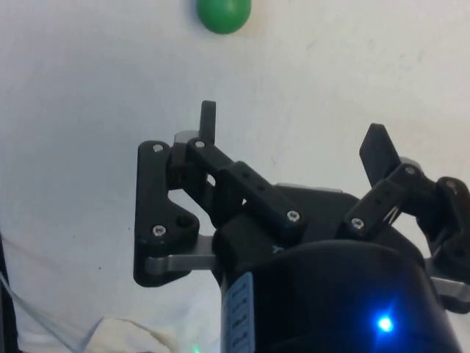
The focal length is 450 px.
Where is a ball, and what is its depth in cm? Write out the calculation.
Position in the image: (224, 14)
Edges: (197, 17), (248, 17)
Apparent size = 248 - 197 = 51 px
Real size ≈ 4.0 cm
Distance = focal length × real size / apparent size = 450 × 4.0 / 51 = 35.3 cm
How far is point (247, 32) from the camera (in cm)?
39.3
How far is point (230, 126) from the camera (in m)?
0.45
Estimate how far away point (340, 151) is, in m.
0.47
